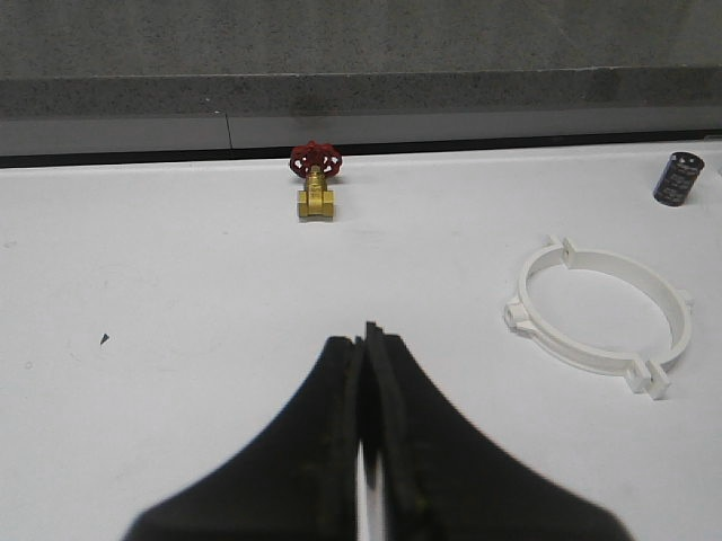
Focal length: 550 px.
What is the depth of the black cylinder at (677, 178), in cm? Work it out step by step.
Actual size ~ 5.1 cm
Edge pixels: (665, 203), (691, 153)
Size in the image = sqrt((691 - 665)**2 + (203 - 153)**2) = 56 px
Distance from the camera = focal length * actual size / size in the image = 550 * 5.1 / 56 = 50.1 cm
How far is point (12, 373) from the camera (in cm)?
39.3
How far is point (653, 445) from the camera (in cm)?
36.6
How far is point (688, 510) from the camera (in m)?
0.336
